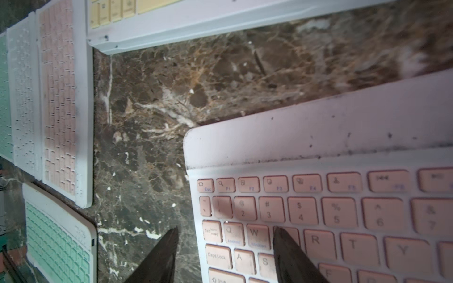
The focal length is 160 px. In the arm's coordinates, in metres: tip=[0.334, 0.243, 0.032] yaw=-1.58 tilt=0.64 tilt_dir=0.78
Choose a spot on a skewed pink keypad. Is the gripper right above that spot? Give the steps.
Skewed pink keypad: at (318, 208)
Where the gripper would land: (234, 225)
Error right in the picture ≈ 0.048 m
Error up in the picture ≈ 0.019 m
Picture right, in the arm's axes = (cos(yaw), sin(yaw)) = (cos(-1.58), sin(-1.58)) = (-0.009, -1.000)
Picture up, in the arm's axes = (-sin(yaw), cos(yaw)) = (1.000, -0.009)
Move = error right × picture right + error up × picture up = 0.048 × (-0.009, -1.000) + 0.019 × (1.000, -0.009) = (0.019, -0.048) m
Goal = tip + move = (0.334, 0.243) + (0.019, -0.048) = (0.353, 0.195) m
Length of the move = √(0.019² + (-0.048)²) = 0.052 m
Lined up (within 0.02 m)? 0.052 ≥ 0.02, so no
